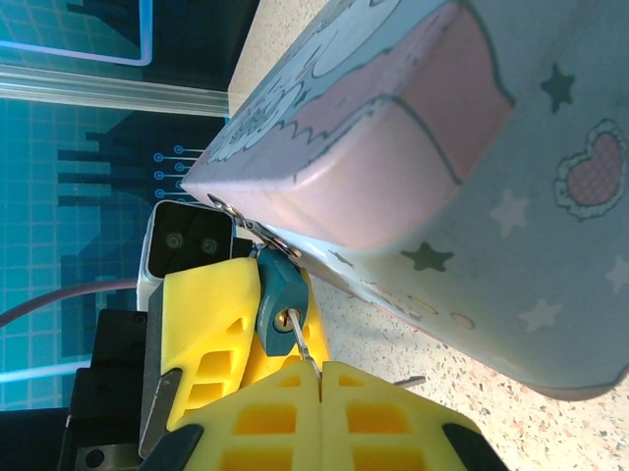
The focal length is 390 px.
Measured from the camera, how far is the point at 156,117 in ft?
2.516

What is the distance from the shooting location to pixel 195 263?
0.198 meters

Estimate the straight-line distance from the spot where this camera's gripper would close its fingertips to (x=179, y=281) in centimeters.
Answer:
6.0

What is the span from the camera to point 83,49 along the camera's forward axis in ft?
2.070

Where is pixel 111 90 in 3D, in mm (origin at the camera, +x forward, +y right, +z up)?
(717, -384, 280)

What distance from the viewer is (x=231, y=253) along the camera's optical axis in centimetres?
20.9

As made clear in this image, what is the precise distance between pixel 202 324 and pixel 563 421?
0.148m

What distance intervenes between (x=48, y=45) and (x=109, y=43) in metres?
0.094

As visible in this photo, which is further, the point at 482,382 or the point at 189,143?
the point at 189,143

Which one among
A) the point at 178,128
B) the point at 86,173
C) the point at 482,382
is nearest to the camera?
the point at 482,382

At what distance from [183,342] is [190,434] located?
2.11 inches

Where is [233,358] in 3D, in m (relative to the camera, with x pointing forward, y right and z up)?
(0.120, -0.026, -0.037)

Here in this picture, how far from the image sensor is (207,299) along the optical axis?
0.117 meters

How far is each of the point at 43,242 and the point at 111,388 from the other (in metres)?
0.643

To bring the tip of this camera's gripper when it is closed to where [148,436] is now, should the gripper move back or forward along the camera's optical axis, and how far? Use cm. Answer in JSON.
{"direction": "forward", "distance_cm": 2.8}

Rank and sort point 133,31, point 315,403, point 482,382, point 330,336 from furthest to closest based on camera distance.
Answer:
point 133,31 > point 330,336 > point 482,382 > point 315,403

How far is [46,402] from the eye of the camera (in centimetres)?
62.6

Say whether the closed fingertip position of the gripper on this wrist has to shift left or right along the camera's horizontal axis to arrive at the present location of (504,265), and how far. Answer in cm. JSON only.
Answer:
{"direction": "right", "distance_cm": 2.9}

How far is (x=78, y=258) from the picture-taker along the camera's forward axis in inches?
26.64

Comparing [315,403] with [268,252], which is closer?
[315,403]

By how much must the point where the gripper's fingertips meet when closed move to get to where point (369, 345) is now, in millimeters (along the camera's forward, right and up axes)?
(199, 39, -46)

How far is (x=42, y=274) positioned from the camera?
2.140 feet

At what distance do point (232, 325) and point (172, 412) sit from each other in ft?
0.118

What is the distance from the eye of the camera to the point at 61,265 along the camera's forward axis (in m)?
0.665

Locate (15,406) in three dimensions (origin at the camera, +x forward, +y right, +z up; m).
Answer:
(0.610, -0.481, -0.268)

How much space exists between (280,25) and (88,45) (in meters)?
0.372

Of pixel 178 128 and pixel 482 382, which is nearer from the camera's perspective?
pixel 482 382
